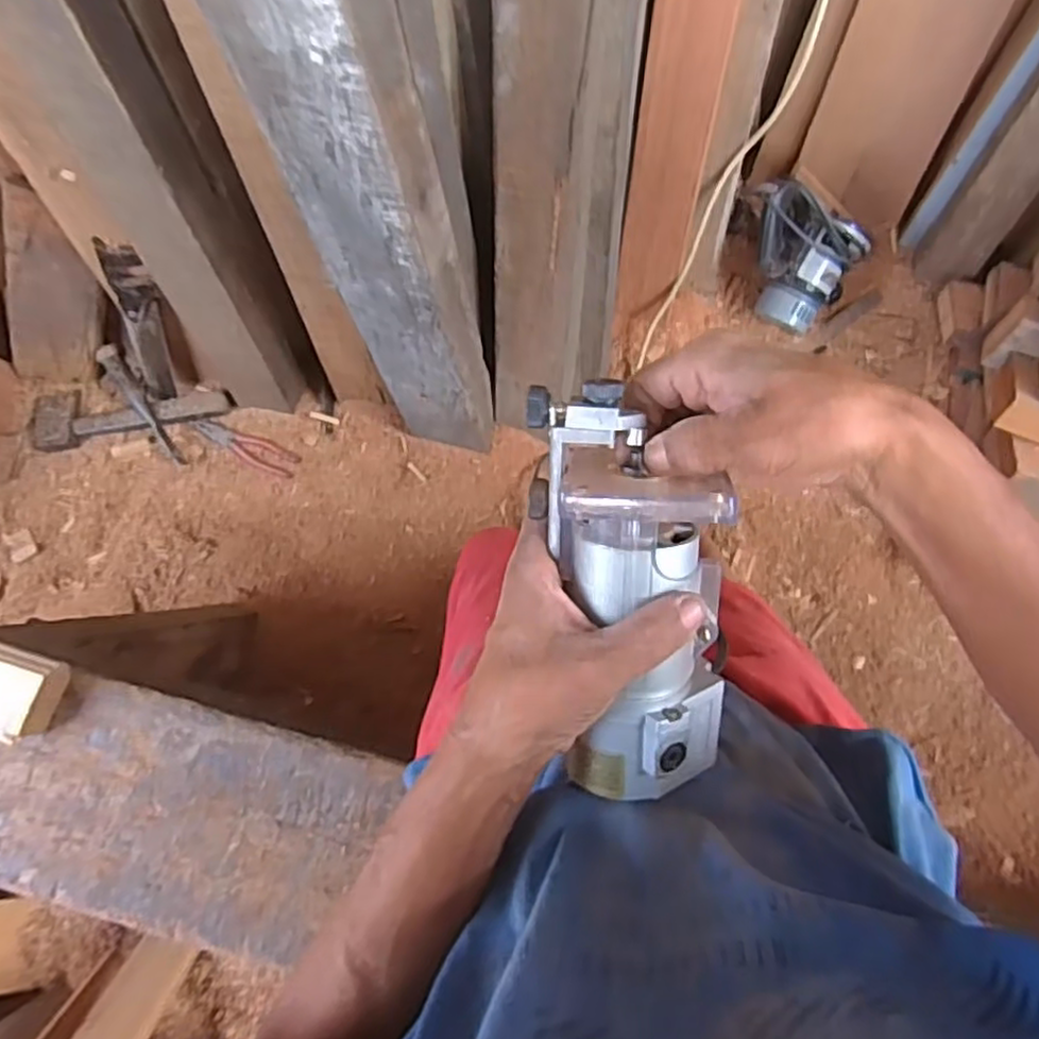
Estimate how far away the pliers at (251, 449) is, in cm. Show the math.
Opposite edges: (196, 421), (296, 471)
Physical size across the line of sight ≈ 19.9 cm
Apparent size = √((296 − 196)² + (471 − 421)²) = 112 px
Focal length ≈ 740 px
Depth = focal length × physical size ÷ apparent size = 740 × 19.9 ÷ 112 = 131.5 cm
